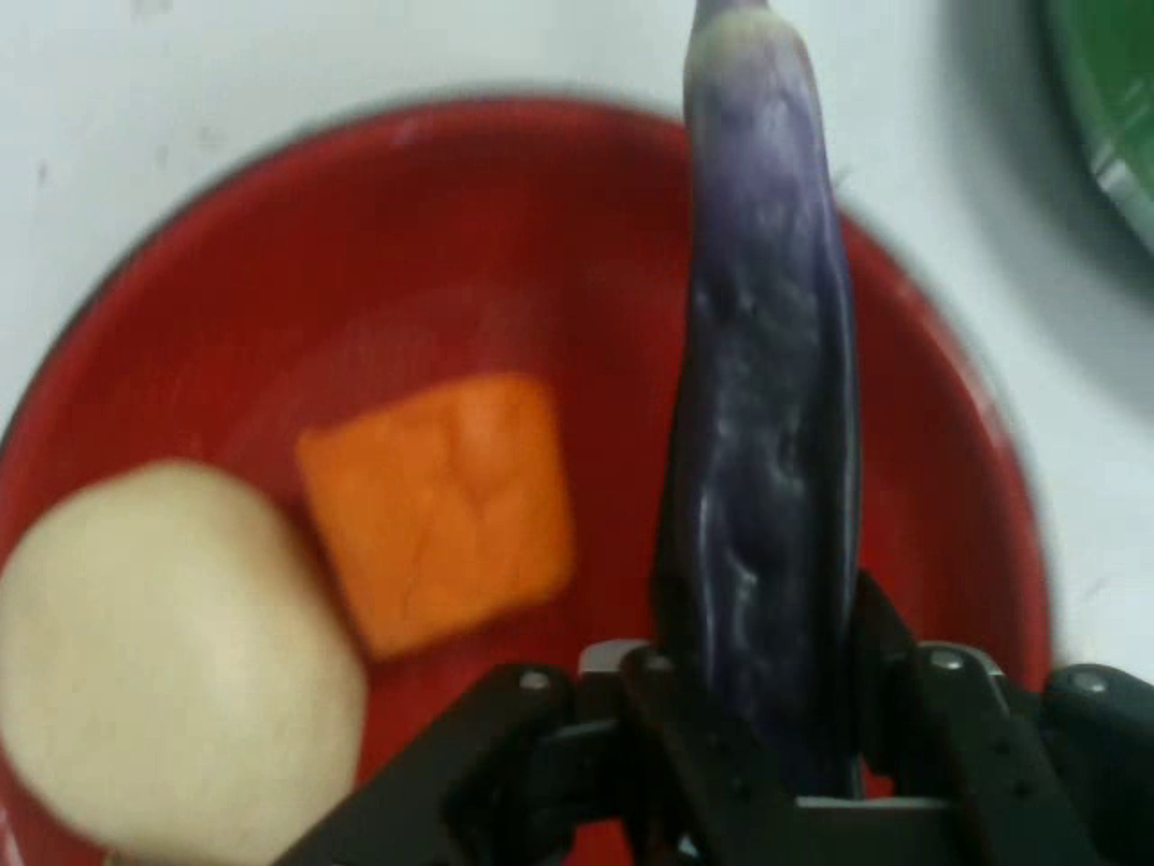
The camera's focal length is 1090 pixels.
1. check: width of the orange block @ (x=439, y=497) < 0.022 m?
No.
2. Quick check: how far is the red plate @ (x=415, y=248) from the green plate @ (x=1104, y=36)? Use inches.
Somewhere around 7.0 in.
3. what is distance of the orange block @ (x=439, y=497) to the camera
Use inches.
The depth is 8.9 in.
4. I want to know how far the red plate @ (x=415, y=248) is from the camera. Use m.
Somewhere near 0.280 m.
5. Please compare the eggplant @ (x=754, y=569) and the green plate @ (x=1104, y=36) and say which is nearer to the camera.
The eggplant, I think.
